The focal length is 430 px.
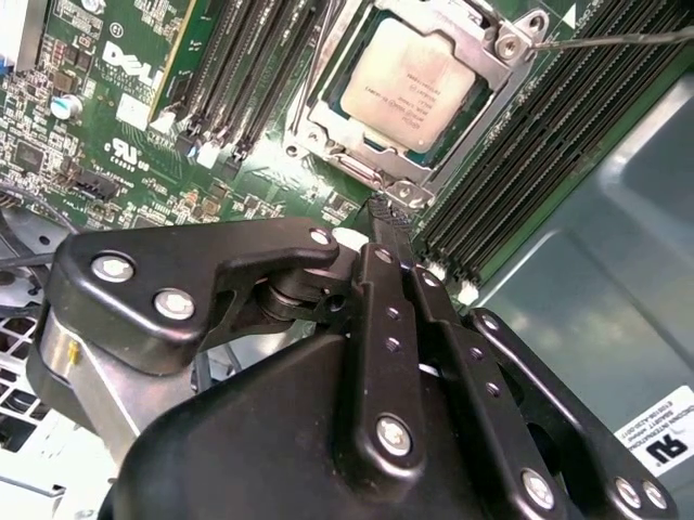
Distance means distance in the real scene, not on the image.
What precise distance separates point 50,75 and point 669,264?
0.246 metres

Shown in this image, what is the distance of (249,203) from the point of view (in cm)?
20.5

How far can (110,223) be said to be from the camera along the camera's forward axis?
0.213 metres

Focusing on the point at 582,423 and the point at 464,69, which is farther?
the point at 464,69

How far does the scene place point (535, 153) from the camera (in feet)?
0.617

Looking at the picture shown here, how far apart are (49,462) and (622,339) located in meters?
0.239

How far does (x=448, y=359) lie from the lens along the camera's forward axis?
9.3cm

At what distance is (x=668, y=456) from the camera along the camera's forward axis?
11.5 centimetres

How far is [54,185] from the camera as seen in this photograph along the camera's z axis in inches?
7.98

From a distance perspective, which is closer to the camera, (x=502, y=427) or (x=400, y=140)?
(x=502, y=427)

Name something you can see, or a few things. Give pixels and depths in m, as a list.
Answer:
- cpu (418,81): 0.168 m
- socket (326,108): 0.175 m

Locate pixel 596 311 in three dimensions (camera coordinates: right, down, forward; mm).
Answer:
(93, 20, 158)

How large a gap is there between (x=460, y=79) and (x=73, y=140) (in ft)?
0.557

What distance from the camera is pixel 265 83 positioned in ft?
0.573

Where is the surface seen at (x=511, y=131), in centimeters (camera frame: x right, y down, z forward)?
(7.1, -5.4, 18.2)

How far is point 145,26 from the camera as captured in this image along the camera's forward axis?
16.7 centimetres

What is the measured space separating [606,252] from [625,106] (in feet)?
0.207
